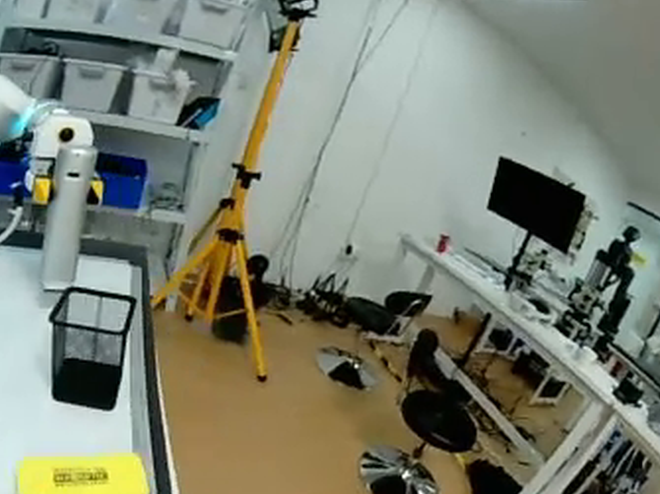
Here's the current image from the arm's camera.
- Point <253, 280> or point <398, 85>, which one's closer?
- point <253, 280>
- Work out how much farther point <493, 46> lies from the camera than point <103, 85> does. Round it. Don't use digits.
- five feet
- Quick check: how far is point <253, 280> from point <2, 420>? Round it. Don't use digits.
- six feet
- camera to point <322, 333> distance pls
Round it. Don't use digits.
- eight feet
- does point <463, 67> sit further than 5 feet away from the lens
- yep
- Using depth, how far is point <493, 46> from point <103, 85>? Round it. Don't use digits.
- nine feet
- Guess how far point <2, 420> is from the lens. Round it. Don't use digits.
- one foot
